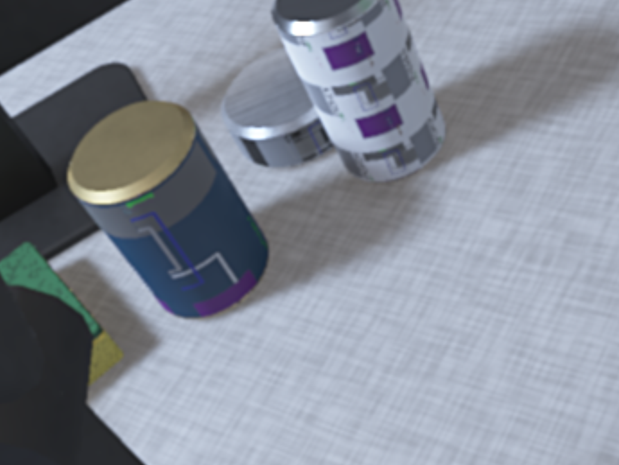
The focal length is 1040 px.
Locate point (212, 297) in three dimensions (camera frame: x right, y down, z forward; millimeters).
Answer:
(-54, 36, 584)

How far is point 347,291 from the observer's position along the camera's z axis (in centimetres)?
57.6

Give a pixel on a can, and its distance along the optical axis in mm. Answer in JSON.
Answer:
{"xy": [169, 209], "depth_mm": 537}

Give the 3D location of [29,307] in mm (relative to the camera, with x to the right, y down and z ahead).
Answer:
(-90, 24, 338)

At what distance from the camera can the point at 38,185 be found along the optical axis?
28.14 inches

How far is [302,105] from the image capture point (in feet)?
2.102

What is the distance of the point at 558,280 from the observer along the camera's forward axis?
52.9 centimetres

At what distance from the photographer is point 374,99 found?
570 millimetres

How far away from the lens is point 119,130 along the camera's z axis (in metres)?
0.560

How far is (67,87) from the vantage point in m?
0.803

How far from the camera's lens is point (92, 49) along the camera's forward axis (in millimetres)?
845
